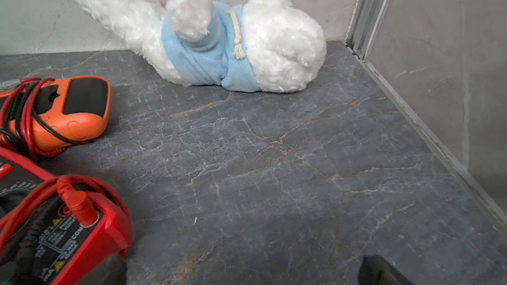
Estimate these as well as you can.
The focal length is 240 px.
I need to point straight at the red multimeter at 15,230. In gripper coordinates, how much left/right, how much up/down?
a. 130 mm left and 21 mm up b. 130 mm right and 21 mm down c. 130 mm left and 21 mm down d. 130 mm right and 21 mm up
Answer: c
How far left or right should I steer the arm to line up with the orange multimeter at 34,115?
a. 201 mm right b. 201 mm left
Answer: b
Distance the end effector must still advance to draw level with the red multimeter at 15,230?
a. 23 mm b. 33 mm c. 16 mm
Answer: b
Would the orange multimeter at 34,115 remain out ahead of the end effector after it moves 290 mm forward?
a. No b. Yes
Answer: a
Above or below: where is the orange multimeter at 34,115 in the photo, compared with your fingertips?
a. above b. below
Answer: a
